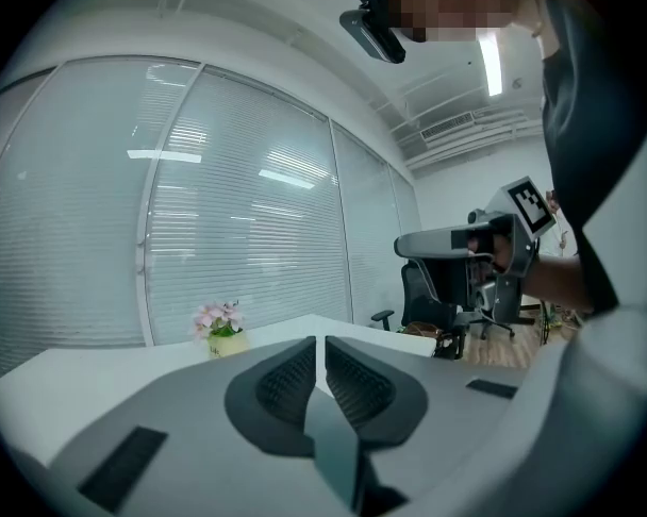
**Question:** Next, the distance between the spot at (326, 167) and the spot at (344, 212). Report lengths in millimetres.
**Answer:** About 359 mm

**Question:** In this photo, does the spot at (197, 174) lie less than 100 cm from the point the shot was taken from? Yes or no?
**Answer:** Yes

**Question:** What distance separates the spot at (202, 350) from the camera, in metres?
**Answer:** About 0.401 m

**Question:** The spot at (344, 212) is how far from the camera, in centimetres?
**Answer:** About 113.5 cm

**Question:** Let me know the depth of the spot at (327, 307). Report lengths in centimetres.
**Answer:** About 94.4 cm

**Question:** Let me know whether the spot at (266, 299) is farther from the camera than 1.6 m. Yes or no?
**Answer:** No

